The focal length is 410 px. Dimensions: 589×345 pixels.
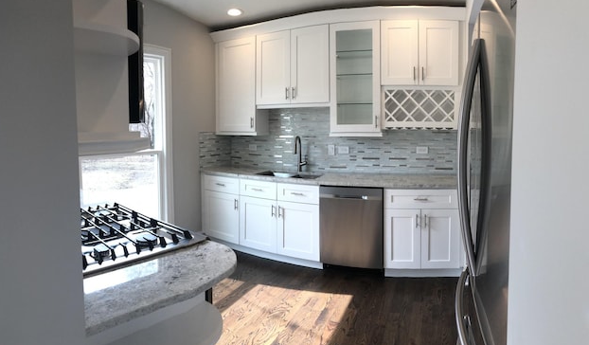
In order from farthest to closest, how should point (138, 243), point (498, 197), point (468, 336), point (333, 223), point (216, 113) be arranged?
point (216, 113), point (333, 223), point (138, 243), point (468, 336), point (498, 197)

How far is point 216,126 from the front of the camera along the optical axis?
4780mm

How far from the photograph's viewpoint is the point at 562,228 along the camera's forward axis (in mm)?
465

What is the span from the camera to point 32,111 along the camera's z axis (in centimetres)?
77

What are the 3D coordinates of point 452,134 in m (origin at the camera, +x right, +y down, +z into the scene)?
(1.52, -0.37, 3.92)

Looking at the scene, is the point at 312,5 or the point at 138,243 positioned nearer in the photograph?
the point at 138,243

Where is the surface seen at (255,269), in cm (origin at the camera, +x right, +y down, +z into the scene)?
(-38, 93, 388)

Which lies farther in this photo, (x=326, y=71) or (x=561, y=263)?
(x=326, y=71)

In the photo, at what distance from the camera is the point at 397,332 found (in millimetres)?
2672

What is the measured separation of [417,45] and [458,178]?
2.83 m

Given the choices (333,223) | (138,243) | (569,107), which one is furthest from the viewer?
(333,223)

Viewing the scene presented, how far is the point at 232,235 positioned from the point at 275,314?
1.59m

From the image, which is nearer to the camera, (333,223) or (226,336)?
(226,336)

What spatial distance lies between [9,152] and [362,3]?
12.2 ft

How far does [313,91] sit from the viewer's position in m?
4.01

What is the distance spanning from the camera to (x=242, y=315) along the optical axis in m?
2.92

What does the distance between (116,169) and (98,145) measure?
2743 mm

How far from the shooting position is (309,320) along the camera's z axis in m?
2.83

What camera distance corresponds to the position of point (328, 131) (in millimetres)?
4354

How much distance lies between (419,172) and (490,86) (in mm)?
3174

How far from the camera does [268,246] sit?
13.4 feet

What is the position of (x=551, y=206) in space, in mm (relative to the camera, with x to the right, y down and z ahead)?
(320, 42, 504)

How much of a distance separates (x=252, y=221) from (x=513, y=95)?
3612mm
